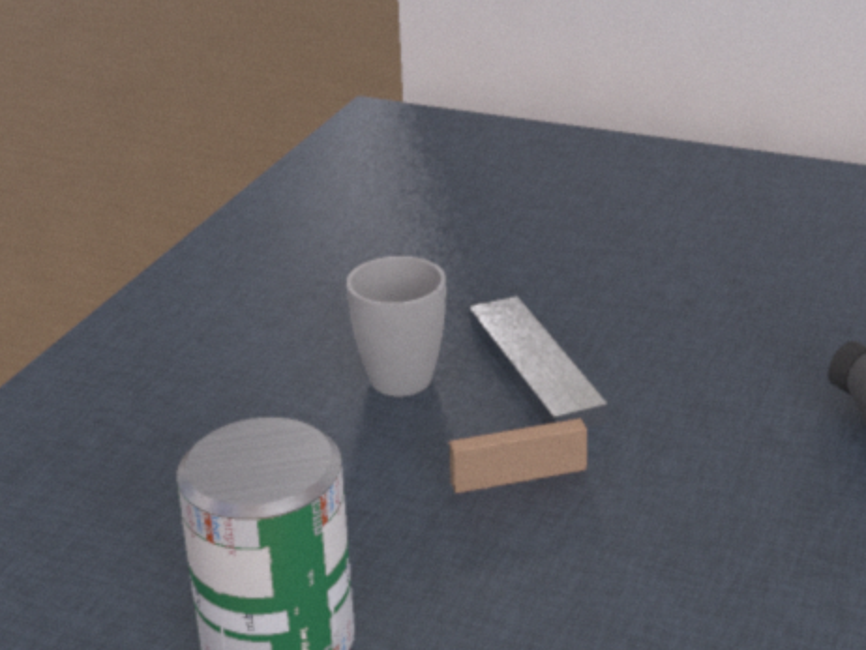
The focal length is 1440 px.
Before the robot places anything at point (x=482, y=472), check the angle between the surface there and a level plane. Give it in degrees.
90

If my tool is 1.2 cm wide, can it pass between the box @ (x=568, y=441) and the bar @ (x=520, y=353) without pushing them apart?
yes

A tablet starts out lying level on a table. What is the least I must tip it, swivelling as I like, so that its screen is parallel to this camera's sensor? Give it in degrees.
59

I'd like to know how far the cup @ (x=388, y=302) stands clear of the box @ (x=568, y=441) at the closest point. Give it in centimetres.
8.5

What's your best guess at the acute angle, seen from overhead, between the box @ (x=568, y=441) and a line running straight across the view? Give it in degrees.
13

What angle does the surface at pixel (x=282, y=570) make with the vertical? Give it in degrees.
0

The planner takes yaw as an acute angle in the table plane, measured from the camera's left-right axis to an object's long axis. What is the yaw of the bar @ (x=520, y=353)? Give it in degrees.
70

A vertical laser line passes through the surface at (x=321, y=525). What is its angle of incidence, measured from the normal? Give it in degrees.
90

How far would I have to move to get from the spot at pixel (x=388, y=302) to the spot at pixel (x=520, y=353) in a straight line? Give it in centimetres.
8.9

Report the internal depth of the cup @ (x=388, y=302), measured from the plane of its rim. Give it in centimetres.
7.0

